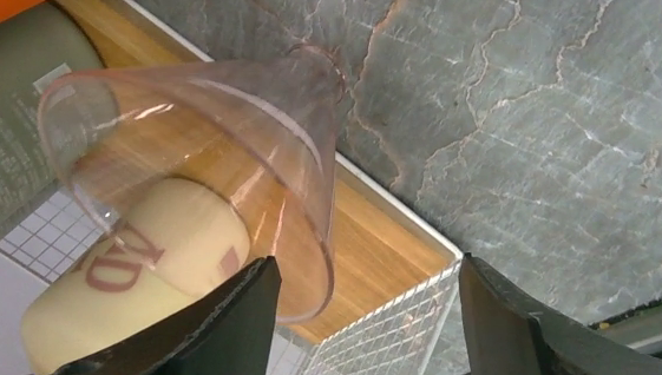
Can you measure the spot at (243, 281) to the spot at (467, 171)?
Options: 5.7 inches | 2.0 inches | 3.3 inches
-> 5.7 inches
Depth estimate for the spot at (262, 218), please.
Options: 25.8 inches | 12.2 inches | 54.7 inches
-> 12.2 inches
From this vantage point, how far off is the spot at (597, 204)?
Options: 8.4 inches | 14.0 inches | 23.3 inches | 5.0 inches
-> 8.4 inches
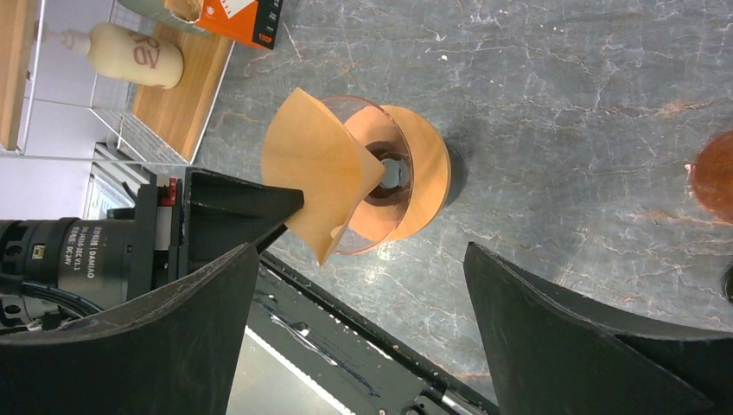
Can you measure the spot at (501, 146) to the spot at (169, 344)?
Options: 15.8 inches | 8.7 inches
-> 15.8 inches
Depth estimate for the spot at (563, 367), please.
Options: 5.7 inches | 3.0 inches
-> 3.0 inches
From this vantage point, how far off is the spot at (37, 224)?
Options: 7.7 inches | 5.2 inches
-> 7.7 inches
